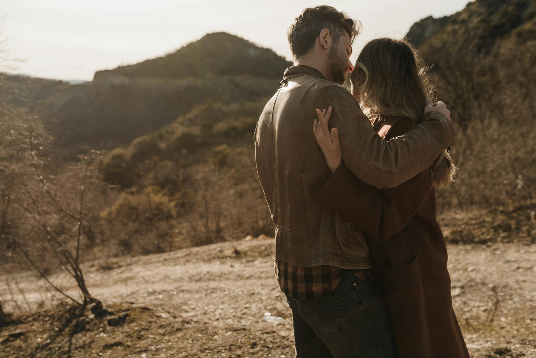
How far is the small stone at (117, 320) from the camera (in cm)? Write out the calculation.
Endpoints: (107, 323), (128, 315)
Real size ≈ 23.9 cm
Apparent size = √((128 - 107)² + (323 - 315)²) = 22 px
Focal length ≈ 410 px
Distance = focal length · real size / apparent size = 410 · 23.9 / 22 = 445.4 cm
